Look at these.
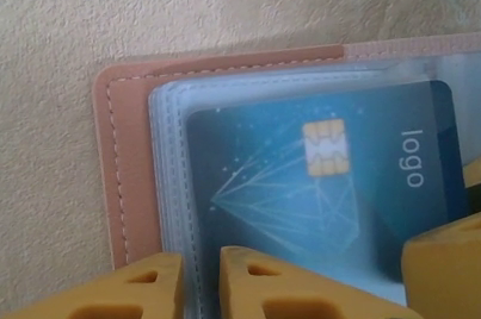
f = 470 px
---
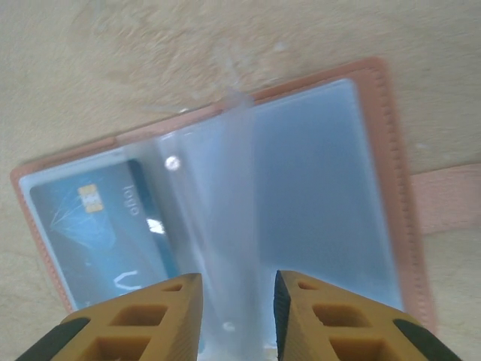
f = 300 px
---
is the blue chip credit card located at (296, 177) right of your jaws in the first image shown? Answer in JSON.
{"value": true}
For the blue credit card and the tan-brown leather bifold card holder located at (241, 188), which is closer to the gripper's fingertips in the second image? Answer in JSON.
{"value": "tan-brown leather bifold card holder"}
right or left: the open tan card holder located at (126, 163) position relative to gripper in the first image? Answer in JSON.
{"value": "left"}
